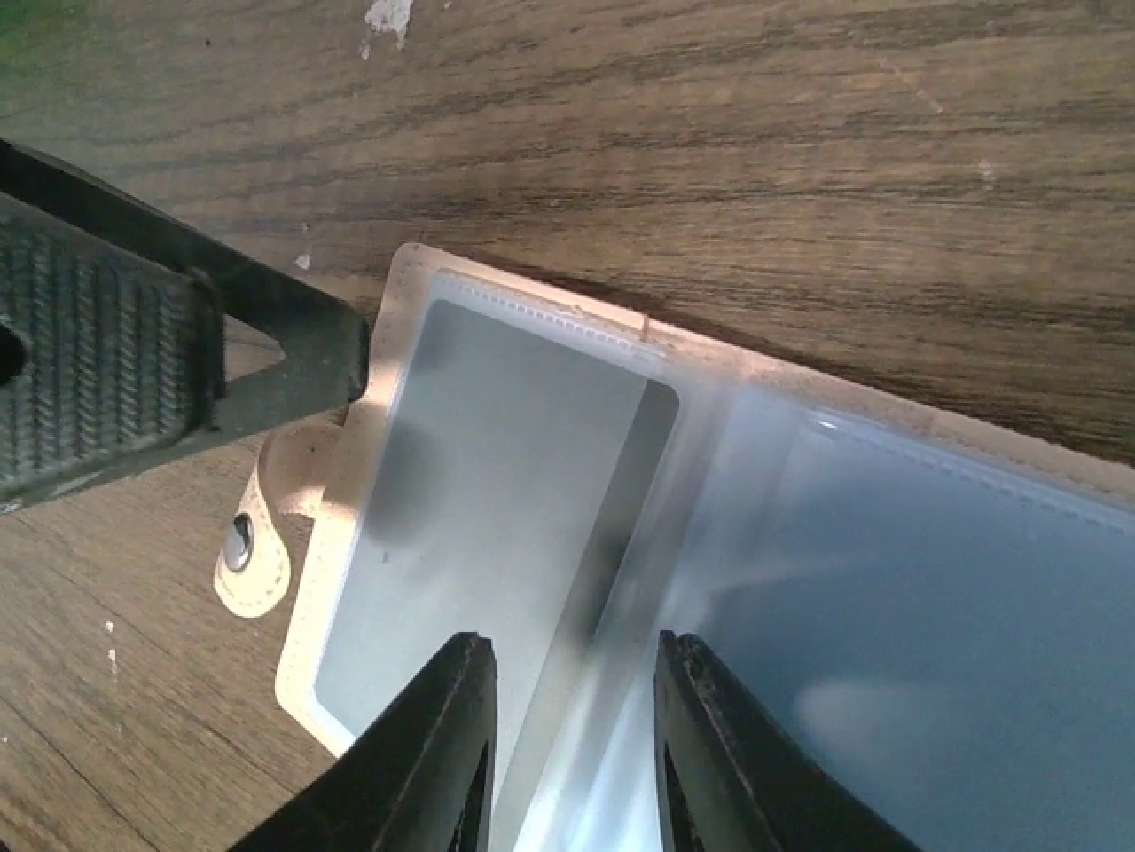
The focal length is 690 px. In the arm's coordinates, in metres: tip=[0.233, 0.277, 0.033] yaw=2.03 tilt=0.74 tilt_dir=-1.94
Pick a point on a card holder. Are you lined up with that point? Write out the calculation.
Card holder: pixel (561, 474)
Where the gripper would land if lowered vertically: (621, 656)
Offset right in the picture ≈ -0.010 m
Offset up in the picture ≈ 0.027 m
Picture right, in the arm's axes = (cos(yaw), sin(yaw)) = (cos(2.03), sin(2.03)) = (-0.443, 0.896)
Picture up, in the arm's axes = (-sin(yaw), cos(yaw)) = (-0.896, -0.443)
Move = offset right * picture right + offset up * picture up = -0.010 * (-0.443, 0.896) + 0.027 * (-0.896, -0.443) = (-0.020, -0.021) m
Target = tip + move = (0.233, 0.277) + (-0.020, -0.021) = (0.213, 0.256) m
Distance to move = sqrt((-0.020)^2 + (-0.021)^2) = 0.029 m
Lined up (within 0.02 m)? 0.029 >= 0.02, so no
